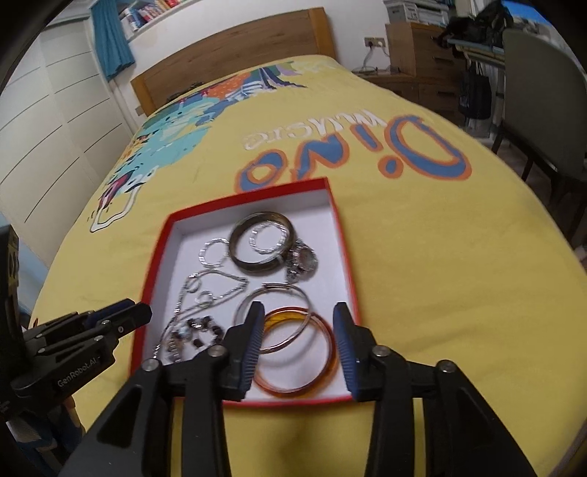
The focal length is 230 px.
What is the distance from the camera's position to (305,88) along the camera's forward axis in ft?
2.275

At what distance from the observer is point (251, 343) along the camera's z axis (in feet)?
0.277

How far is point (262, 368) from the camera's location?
0.162 m

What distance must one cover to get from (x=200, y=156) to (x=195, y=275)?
0.335 metres

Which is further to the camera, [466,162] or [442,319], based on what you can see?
[466,162]

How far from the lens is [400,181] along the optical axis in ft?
0.795

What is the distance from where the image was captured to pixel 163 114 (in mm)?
1066

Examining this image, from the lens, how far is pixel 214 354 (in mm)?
72

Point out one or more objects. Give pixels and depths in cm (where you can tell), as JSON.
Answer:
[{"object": "thin silver hoop", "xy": [249, 302]}, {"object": "small silver watch", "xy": [302, 260], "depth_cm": 20.7}]

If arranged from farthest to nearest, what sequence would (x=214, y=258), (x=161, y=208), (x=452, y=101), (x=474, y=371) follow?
(x=452, y=101) > (x=161, y=208) > (x=214, y=258) > (x=474, y=371)

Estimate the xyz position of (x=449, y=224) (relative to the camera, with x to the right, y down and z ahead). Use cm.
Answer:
(15.5, -2.6, 19.3)

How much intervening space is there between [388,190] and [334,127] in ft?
0.695

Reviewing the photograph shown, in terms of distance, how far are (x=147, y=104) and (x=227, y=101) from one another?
108.9 centimetres

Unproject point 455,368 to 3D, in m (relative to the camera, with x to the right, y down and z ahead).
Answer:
(0.058, 0.044, 0.060)

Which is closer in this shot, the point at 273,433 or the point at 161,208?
the point at 273,433

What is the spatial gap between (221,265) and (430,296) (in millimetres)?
205

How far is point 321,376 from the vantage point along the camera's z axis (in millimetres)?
145

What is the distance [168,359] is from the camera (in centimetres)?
17.8
